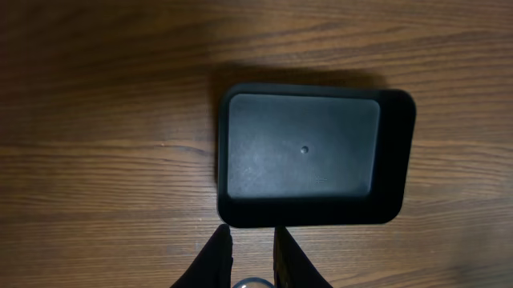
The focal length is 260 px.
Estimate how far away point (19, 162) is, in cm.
24.5
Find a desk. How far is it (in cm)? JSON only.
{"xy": [97, 176], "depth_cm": 25.6}
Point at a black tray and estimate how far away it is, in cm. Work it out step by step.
Pixel: (397, 160)
Edges: (218, 155), (409, 157)
Apparent span = sqrt((409 - 218)^2 + (157 - 155)^2) = 191 px
Actual span: about 18.6 cm
Depth = focal length * actual span / apparent span = 260 * 18.6 / 191 = 25.3 cm
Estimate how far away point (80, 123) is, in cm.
24.6
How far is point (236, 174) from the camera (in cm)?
27.1
